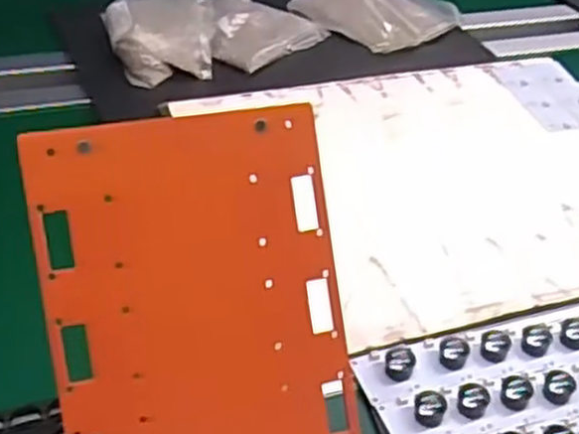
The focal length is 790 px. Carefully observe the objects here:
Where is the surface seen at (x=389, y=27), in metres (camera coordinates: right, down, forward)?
(0.123, -0.233, 0.966)

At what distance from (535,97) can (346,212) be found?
12.26 inches

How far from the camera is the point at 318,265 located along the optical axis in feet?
1.490

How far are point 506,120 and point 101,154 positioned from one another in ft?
1.809

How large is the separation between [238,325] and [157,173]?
96mm

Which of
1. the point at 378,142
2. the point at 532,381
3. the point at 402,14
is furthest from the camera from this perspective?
the point at 402,14

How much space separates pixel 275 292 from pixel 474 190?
0.365 m

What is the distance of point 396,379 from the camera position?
22.66 inches

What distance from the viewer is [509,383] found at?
22.14 inches

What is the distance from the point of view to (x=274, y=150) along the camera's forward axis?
1.468 ft

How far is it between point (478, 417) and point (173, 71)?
0.519 metres

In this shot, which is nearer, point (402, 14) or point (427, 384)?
point (427, 384)

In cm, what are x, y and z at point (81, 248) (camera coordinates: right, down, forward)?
(-10.9, 1.7, 42.0)

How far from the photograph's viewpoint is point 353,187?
748 mm

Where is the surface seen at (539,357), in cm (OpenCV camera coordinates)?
(19.1, 10.7, 59.6)

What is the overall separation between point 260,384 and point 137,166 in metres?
0.140

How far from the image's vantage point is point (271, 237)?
45.0cm

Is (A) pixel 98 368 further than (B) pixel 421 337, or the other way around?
(B) pixel 421 337

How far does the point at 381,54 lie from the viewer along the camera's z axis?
0.934 metres

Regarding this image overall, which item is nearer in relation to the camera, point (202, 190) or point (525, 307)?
point (202, 190)

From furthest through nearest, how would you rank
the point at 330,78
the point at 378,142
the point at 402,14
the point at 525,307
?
the point at 402,14 > the point at 330,78 > the point at 378,142 > the point at 525,307

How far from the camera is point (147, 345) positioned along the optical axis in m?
0.430

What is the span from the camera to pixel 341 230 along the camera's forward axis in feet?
2.295
